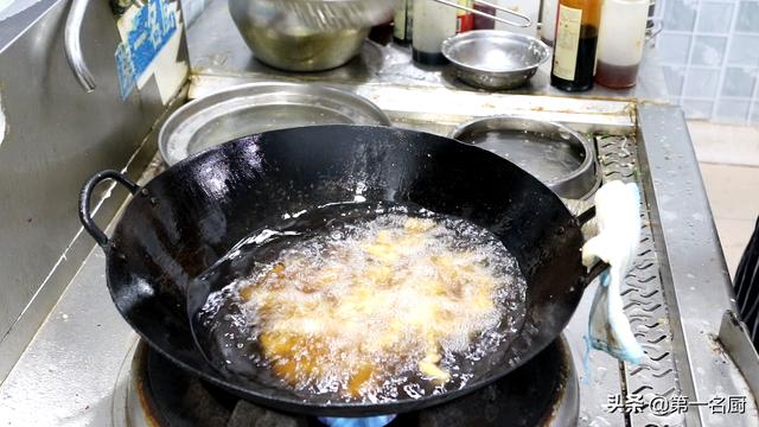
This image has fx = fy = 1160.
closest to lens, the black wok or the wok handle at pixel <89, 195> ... The wok handle.
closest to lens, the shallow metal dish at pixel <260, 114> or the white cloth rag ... The white cloth rag.
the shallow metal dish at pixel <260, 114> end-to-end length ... 26.6 cm.
